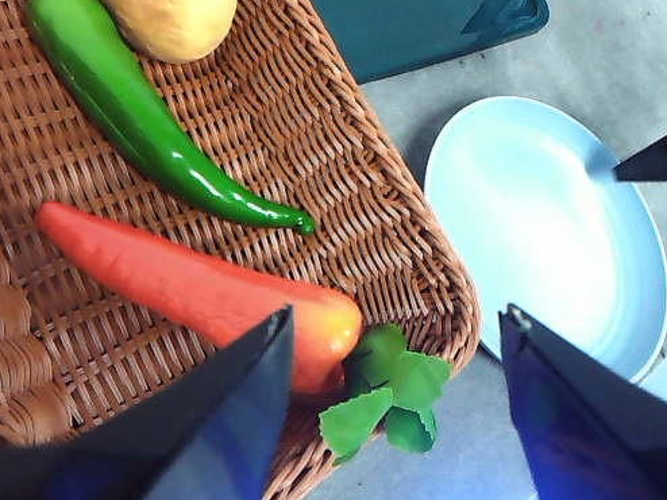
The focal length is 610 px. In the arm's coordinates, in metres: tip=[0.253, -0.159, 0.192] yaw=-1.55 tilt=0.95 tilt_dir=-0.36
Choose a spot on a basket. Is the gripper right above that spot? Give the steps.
Basket: pixel (57, 356)
Spot straight below the gripper: (210, 452)
Error right in the picture ≈ -0.066 m
Error up in the picture ≈ 0.031 m
Picture right, in the arm's axes = (cos(yaw), sin(yaw)) = (cos(-1.55), sin(-1.55)) = (0.021, -1.000)
Picture up, in the arm's axes = (-sin(yaw), cos(yaw)) = (1.000, 0.021)
Move = error right × picture right + error up × picture up = -0.066 × (0.021, -1.000) + 0.031 × (1.000, 0.021) = (0.030, 0.067) m
Target = tip + move = (0.253, -0.159) + (0.030, 0.067) = (0.283, -0.092) m
Length of the move = √(0.030² + 0.067²) = 0.073 m
Lined up (within 0.02 m)? 0.073 ≥ 0.02, so no
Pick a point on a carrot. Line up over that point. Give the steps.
Carrot: pixel (204, 292)
Spot straight below the gripper: (210, 452)
Error right in the picture ≈ -0.021 m
Error up in the picture ≈ 0.051 m
Picture right, in the arm's axes = (cos(yaw), sin(yaw)) = (cos(-1.55), sin(-1.55)) = (0.021, -1.000)
Picture up, in the arm's axes = (-sin(yaw), cos(yaw)) = (1.000, 0.021)
Move = error right × picture right + error up × picture up = -0.021 × (0.021, -1.000) + 0.051 × (1.000, 0.021) = (0.051, 0.022) m
Target = tip + move = (0.253, -0.159) + (0.051, 0.022) = (0.304, -0.137) m
Length of the move = √(0.051² + 0.022²) = 0.056 m
Lined up already (within 0.02 m)? 0.056 ≥ 0.02, so no
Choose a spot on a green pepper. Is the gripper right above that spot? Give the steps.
Green pepper: pixel (74, 31)
Spot straight below the gripper: (210, 452)
Error right in the picture ≈ -0.092 m
Error up in the picture ≈ 0.165 m
Picture right, in the arm's axes = (cos(yaw), sin(yaw)) = (cos(-1.55), sin(-1.55)) = (0.021, -1.000)
Picture up, in the arm's axes = (-sin(yaw), cos(yaw)) = (1.000, 0.021)
Move = error right × picture right + error up × picture up = -0.092 × (0.021, -1.000) + 0.165 × (1.000, 0.021) = (0.163, 0.095) m
Target = tip + move = (0.253, -0.159) + (0.163, 0.095) = (0.416, -0.064) m
Length of the move = √(0.163² + 0.095²) = 0.189 m
Lined up (within 0.02 m)? 0.189 ≥ 0.02, so no
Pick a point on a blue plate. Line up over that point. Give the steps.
Blue plate: pixel (555, 238)
Spot straight below the gripper: (210, 452)
Error right in the picture ≈ 0.211 m
Error up in the picture ≈ 0.146 m
Picture right, in the arm's axes = (cos(yaw), sin(yaw)) = (cos(-1.55), sin(-1.55)) = (0.021, -1.000)
Picture up, in the arm's axes = (-sin(yaw), cos(yaw)) = (1.000, 0.021)
Move = error right × picture right + error up × picture up = 0.211 × (0.021, -1.000) + 0.146 × (1.000, 0.021) = (0.150, -0.208) m
Target = tip + move = (0.253, -0.159) + (0.150, -0.208) = (0.403, -0.367) m
Length of the move = √(0.150² + (-0.208)²) = 0.256 m
Lined up already (within 0.02 m)? 0.256 ≥ 0.02, so no
